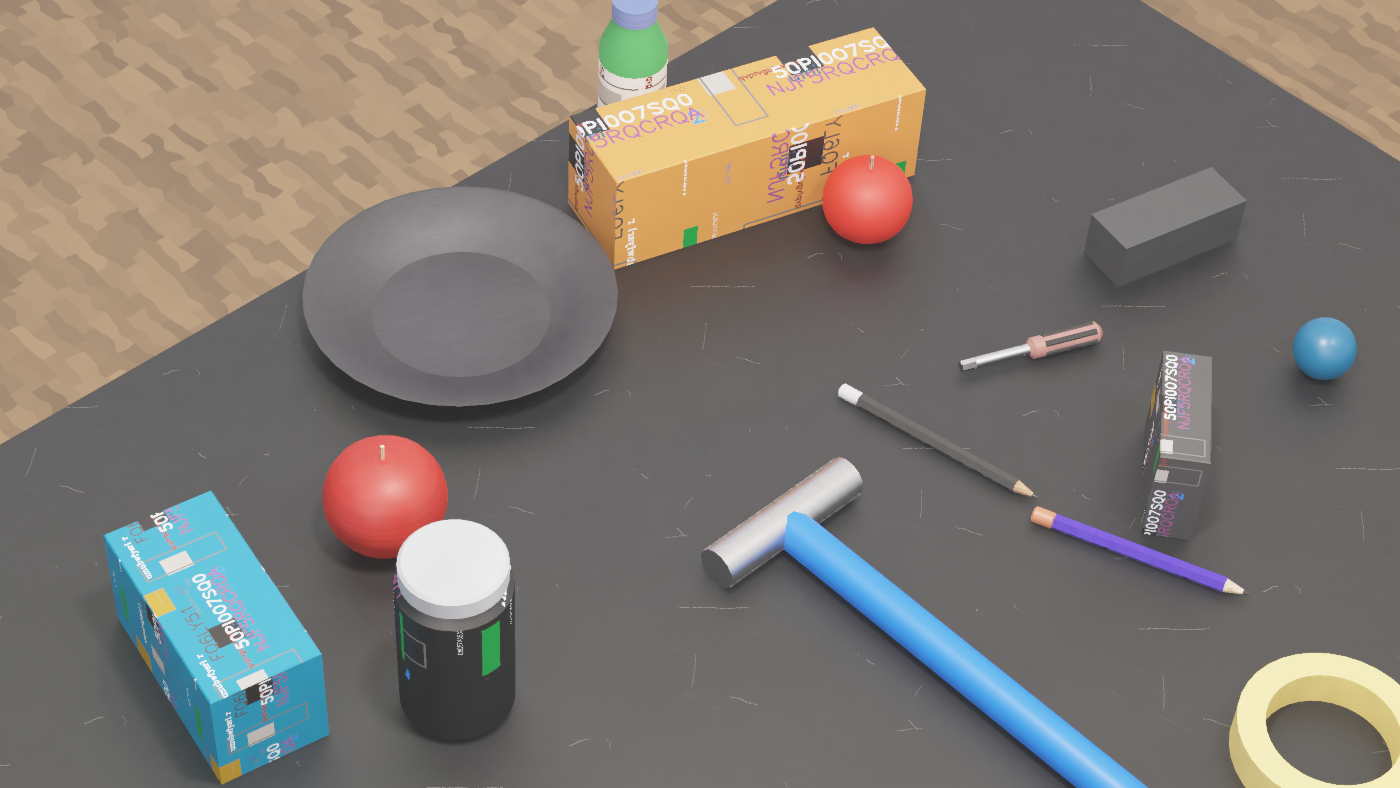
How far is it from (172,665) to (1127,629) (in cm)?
54.9

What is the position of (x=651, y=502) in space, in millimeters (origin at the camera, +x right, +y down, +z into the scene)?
(-29, 66, 1621)

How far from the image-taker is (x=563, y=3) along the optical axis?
325.7 cm

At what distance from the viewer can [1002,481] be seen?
1.637 metres

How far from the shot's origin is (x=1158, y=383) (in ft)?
5.359

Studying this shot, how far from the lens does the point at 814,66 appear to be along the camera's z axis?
1.791 meters

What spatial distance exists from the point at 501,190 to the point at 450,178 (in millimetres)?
1270

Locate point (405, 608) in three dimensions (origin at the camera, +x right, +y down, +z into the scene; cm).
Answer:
(-15.6, 11.4, 142.4)

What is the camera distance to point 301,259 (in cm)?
292.9

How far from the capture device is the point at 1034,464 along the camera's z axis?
1.657m

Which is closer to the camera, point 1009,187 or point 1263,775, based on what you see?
point 1263,775

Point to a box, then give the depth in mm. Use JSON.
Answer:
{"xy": [1177, 445], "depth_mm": 1577}

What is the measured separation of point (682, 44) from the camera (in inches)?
126.51

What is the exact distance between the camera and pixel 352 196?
3002 millimetres

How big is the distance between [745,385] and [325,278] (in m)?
0.278

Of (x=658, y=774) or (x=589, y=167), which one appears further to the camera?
(x=589, y=167)

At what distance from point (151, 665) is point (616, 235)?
427 mm

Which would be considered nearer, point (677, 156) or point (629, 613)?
point (629, 613)
